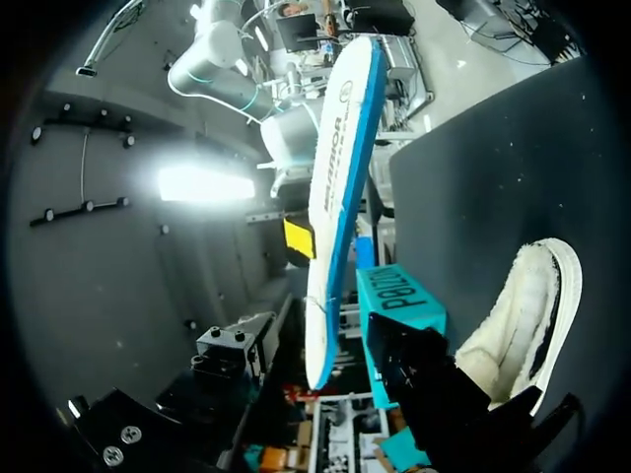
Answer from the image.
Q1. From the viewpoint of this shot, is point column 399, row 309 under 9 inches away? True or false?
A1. False

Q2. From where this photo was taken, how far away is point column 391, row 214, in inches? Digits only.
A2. 51.6

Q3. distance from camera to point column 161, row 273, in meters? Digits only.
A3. 2.075

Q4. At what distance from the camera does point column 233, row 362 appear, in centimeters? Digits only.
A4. 6.6

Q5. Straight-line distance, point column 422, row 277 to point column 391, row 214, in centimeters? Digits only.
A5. 88.4

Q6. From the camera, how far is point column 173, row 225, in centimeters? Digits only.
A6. 232.3

